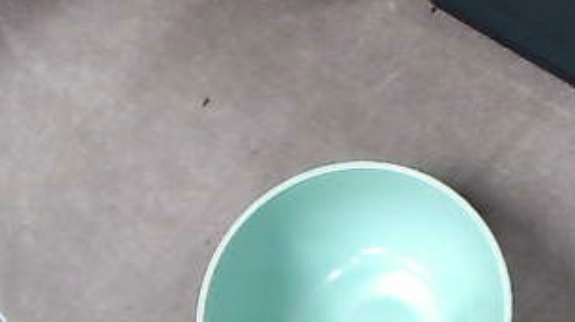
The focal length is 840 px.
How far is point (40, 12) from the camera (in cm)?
50.1
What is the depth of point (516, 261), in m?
0.355
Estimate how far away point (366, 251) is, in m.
0.366
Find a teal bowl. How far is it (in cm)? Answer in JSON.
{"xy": [354, 313], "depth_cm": 36.7}
